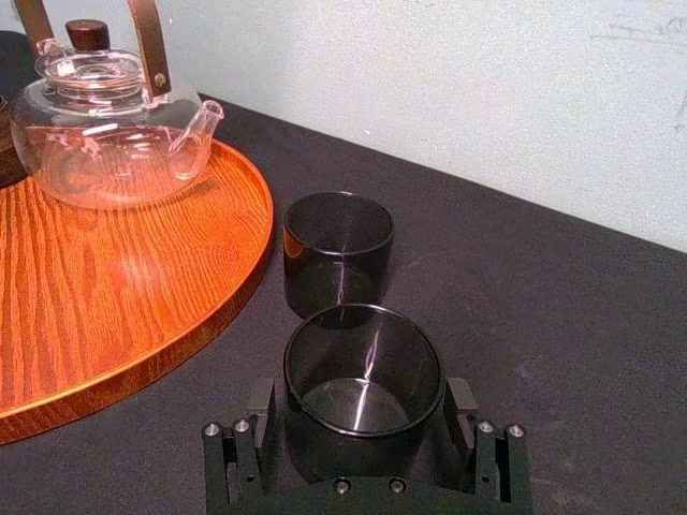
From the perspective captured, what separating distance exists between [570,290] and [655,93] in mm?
166

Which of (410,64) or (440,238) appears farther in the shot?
(410,64)

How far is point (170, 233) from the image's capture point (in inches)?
12.44

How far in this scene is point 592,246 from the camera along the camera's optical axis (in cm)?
34.9

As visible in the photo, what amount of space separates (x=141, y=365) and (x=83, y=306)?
76 mm

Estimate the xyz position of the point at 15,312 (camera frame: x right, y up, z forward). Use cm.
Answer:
(-19.6, -2.9, 24.8)

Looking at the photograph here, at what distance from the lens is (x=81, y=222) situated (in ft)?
1.046

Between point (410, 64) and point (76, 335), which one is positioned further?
point (410, 64)

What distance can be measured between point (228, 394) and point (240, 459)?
0.268 feet

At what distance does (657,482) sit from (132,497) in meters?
0.241

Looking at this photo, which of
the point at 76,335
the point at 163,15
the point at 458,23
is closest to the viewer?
the point at 76,335

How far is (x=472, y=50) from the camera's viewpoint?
365 mm

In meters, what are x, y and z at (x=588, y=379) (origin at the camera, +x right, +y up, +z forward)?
(0.141, -0.067, 0.244)

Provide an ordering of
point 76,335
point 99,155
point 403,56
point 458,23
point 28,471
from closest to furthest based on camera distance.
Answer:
point 28,471
point 76,335
point 99,155
point 458,23
point 403,56

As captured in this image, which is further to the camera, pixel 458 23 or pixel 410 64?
pixel 410 64

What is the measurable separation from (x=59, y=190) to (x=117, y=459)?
218mm

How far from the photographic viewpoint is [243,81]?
20.18 inches

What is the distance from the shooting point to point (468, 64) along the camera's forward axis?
14.66 inches

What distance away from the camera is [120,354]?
0.756ft

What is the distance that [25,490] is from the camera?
179 millimetres

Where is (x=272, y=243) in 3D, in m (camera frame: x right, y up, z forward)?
(-0.054, 0.016, 0.313)

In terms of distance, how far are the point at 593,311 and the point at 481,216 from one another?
12.2 centimetres

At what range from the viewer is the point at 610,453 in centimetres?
21.0
